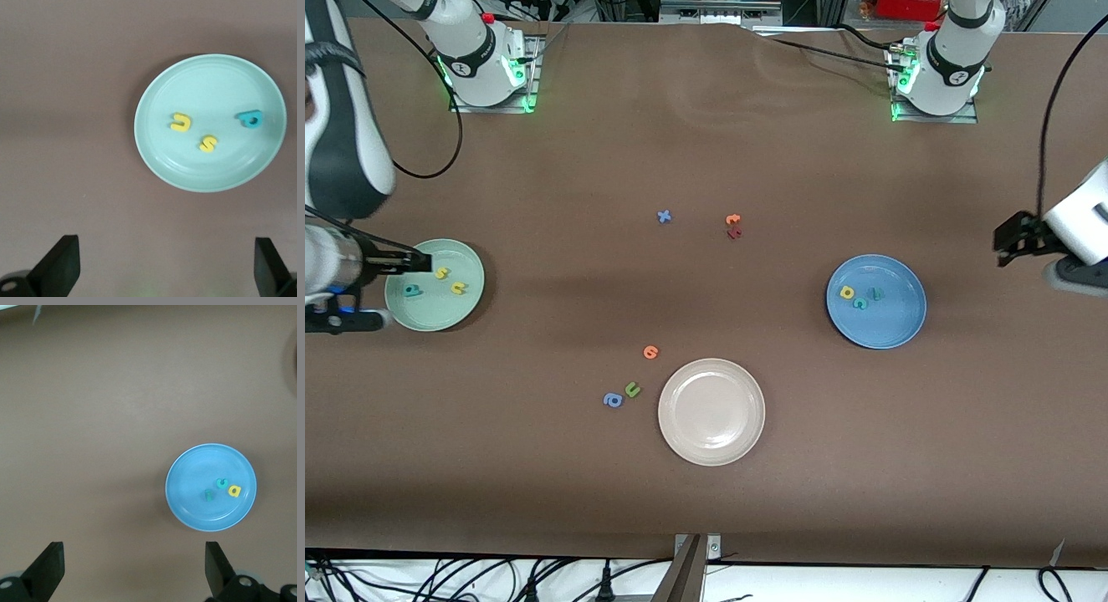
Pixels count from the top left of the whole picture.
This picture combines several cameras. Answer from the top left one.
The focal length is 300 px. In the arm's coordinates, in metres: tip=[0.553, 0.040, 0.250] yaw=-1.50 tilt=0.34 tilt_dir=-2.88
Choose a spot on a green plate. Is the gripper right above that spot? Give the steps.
Green plate: pixel (203, 172)
Spot straight below the gripper: (165, 98)
Error right in the image: about 0.049 m
Error up in the image: about -0.113 m
Image right, in the arm's axes = (cos(yaw), sin(yaw)) = (cos(-1.50), sin(-1.50)) = (0.071, -0.997)
Image up, in the arm's axes = (-sin(yaw), cos(yaw)) = (0.997, 0.071)
Move = error right * image right + error up * image up = 0.049 * (0.071, -0.997) + (-0.113) * (0.997, 0.071) = (-0.109, -0.057) m
Target = tip + move = (0.553, 0.040) + (-0.109, -0.057) = (0.444, -0.017) m
Distance to move = sqrt((-0.109)^2 + (-0.057)^2) = 0.123 m
Lined up (within 0.02 m)? 0.123 >= 0.02, so no
